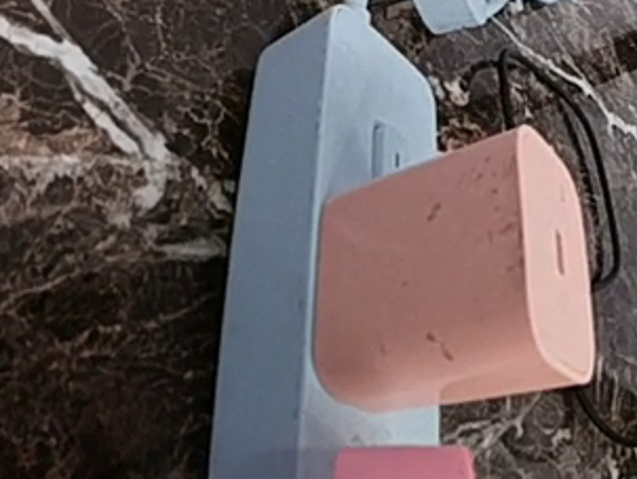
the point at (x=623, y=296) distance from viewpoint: 32 centimetres
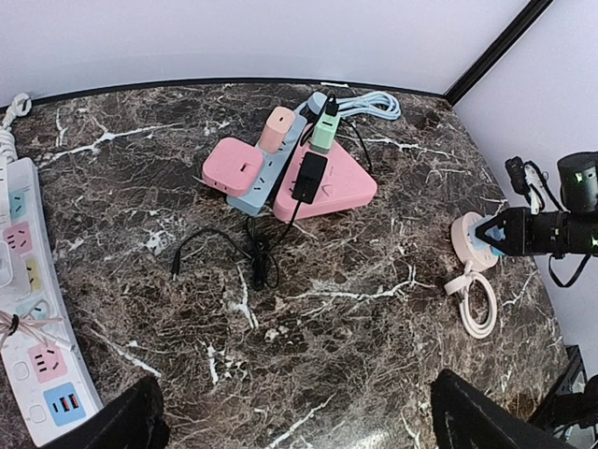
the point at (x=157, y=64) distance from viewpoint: 41 centimetres
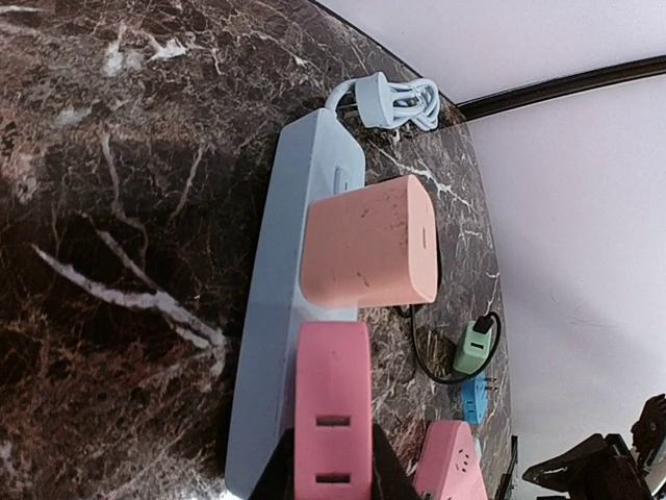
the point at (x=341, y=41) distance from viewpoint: 25 centimetres
